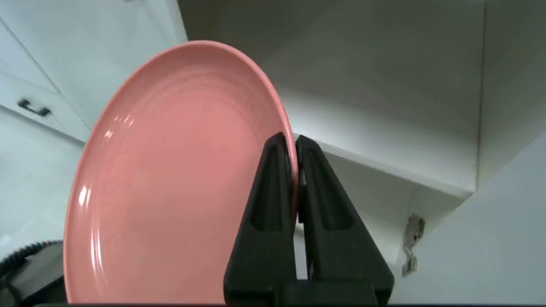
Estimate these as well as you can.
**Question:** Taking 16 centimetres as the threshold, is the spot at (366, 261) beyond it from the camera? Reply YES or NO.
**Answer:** NO

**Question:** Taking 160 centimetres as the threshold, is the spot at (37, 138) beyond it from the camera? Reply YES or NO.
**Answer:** NO

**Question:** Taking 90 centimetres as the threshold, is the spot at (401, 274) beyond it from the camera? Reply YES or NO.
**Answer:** NO

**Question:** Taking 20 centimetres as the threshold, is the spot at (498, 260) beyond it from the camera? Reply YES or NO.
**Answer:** YES

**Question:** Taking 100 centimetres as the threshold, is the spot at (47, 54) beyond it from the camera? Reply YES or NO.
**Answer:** NO

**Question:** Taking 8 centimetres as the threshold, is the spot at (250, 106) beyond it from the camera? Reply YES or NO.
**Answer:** YES

